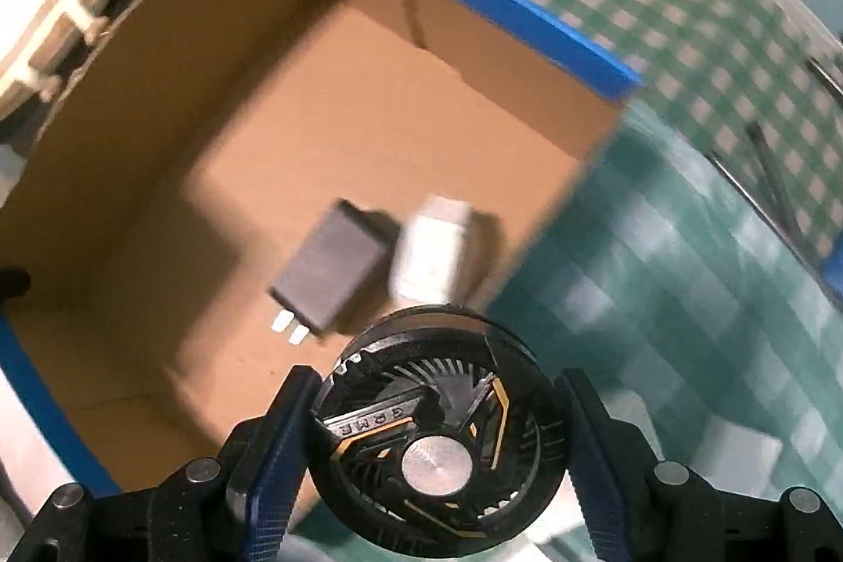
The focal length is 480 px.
**Question:** If you spun the picture half a turn, which of the charger or the round black fan would sit lower in the frame?
**Answer:** the charger

**Question:** Suppose scene points in front of the lens get negative z values. Which object's z is the minimum of the two, the round black fan or the charger?
**Answer:** the charger

**Question:** Does reaching the charger with the camera take a longer move than reaching the round black fan?
**Answer:** yes

